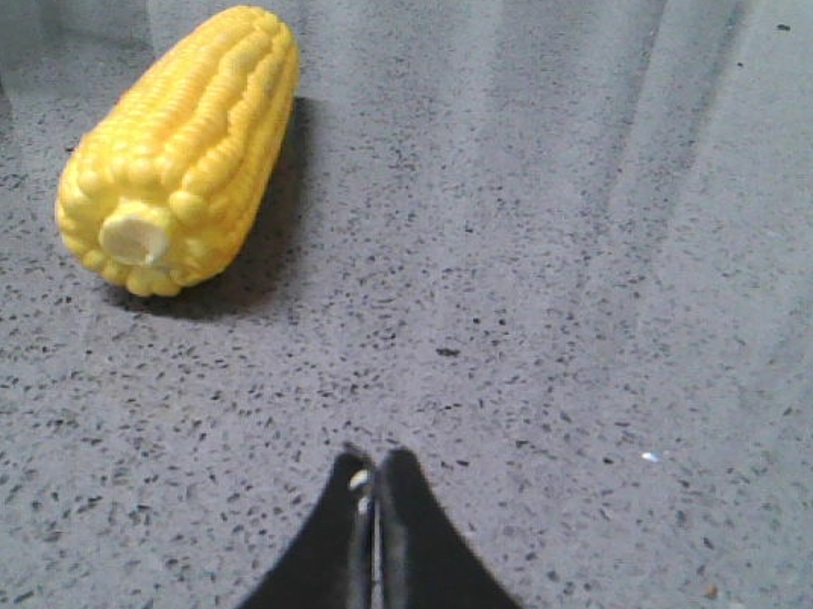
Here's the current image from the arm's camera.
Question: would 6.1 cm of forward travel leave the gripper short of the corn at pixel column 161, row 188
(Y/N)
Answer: Y

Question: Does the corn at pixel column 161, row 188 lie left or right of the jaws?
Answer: left

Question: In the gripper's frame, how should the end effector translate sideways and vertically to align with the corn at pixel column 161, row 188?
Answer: left: 5.2 cm, up: 3.3 cm

